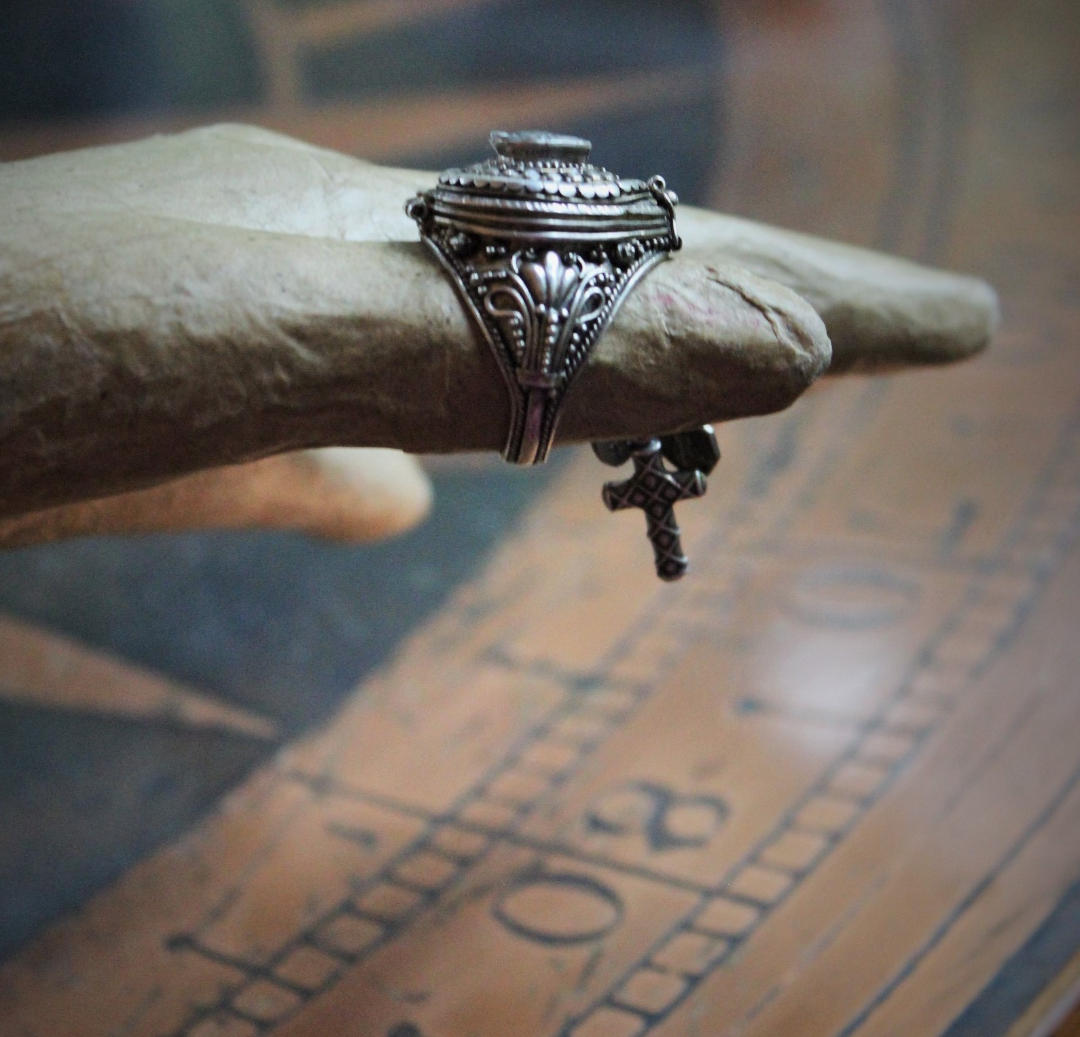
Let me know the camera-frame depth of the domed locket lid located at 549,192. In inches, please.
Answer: 6.9
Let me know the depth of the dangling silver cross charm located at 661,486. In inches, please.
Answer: 7.5
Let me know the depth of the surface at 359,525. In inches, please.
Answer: 9.8
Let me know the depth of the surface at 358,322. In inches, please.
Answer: 6.7
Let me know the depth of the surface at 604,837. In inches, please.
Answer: 10.1
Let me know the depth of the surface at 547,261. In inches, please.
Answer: 6.9
